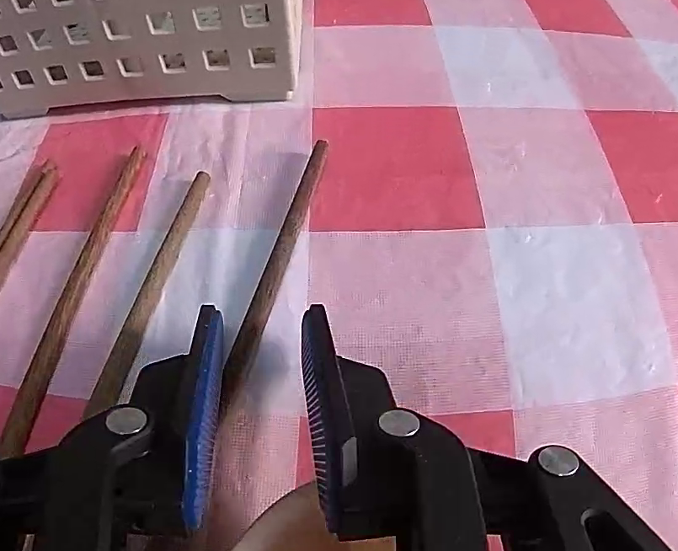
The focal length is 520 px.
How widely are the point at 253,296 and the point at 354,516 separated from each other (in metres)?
0.089

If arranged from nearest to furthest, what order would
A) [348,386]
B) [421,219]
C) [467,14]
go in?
[348,386] < [421,219] < [467,14]

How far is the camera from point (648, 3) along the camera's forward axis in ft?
0.783

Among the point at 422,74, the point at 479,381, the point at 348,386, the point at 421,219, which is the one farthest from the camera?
the point at 422,74

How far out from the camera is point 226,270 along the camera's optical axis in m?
0.153

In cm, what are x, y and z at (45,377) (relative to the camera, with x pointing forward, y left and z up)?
(13.1, 8.3, -3.2)

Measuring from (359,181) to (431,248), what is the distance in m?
0.034

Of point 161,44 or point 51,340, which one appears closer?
point 51,340

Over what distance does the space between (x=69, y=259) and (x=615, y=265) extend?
0.583 feet

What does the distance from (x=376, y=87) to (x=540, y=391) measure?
129 millimetres

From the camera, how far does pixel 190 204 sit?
0.161 m

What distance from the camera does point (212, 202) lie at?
6.53 inches

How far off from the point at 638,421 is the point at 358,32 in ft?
0.624

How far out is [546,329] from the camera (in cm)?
14.3

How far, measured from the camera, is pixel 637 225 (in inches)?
6.30

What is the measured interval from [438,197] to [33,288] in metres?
0.136

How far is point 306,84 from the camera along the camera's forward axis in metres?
0.196

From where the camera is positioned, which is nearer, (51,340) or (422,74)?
(51,340)

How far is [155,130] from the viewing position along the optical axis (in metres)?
0.184

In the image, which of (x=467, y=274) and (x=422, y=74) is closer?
(x=467, y=274)

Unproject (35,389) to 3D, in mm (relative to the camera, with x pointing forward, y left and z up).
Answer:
(129, 85, -36)

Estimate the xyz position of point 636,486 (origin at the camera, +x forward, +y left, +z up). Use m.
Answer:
(0.118, -0.083, -0.060)

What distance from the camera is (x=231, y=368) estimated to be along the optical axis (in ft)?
0.445
